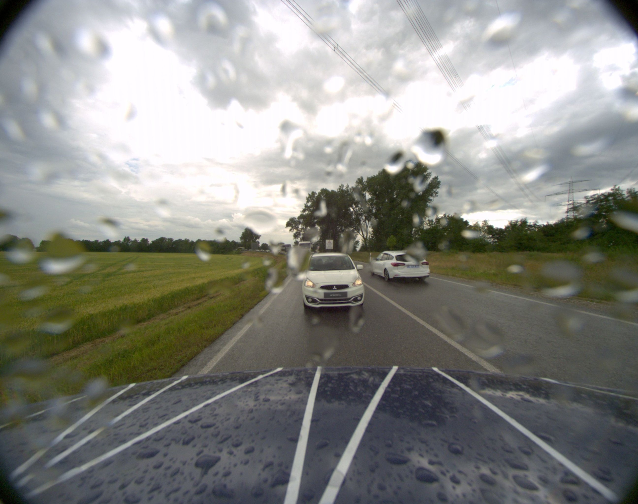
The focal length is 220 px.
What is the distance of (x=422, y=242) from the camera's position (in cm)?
6073

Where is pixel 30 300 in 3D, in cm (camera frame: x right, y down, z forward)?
(-1307, 206, 1012)

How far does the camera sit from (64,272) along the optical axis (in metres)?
24.3

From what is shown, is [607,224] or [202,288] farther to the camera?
[607,224]

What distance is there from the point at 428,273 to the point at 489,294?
1949 millimetres

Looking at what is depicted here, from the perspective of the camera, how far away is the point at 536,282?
9.26 m

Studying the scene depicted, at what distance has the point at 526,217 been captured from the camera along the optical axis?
48.6m

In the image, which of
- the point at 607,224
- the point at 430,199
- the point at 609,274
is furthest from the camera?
the point at 430,199

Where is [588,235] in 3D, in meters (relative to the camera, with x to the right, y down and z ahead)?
(41.60, -2.95, 34.74)

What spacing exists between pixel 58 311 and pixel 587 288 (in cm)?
1913

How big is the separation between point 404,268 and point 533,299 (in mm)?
3766

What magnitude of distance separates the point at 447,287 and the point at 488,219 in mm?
54262

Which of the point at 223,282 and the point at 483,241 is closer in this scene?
the point at 223,282

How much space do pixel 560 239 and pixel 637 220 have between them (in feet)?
25.7

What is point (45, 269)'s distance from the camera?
88.3 feet

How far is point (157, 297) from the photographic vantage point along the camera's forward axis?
10.1 meters

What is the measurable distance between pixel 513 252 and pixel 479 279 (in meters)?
28.5

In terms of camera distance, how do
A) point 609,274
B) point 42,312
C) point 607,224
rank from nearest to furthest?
point 42,312
point 609,274
point 607,224

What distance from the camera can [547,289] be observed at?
832 cm

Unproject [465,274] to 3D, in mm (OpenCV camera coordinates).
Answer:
(8282, 1148, 12761)

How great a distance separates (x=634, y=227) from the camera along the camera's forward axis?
30.3 meters

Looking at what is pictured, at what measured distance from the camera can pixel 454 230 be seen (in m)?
53.7
